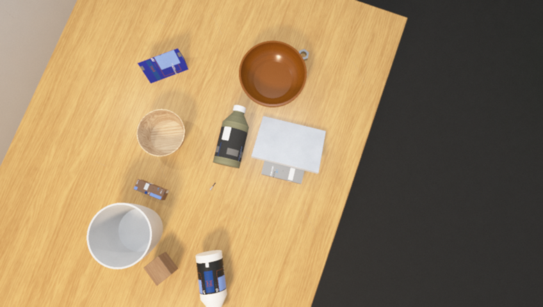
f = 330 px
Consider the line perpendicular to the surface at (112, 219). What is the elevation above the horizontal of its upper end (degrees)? 9°
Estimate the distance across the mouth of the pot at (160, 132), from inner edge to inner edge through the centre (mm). 109 mm
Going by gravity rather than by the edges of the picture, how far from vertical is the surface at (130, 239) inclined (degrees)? 90°
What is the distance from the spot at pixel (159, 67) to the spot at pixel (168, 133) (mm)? 166 mm
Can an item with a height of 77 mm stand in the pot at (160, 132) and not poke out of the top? no
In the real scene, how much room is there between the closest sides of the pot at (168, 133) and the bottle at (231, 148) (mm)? 77 mm
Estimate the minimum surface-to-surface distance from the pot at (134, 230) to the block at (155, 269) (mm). 17 mm
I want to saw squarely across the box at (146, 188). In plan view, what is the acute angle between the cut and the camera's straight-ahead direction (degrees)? 21°
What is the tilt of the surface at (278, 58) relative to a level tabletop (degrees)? 34°
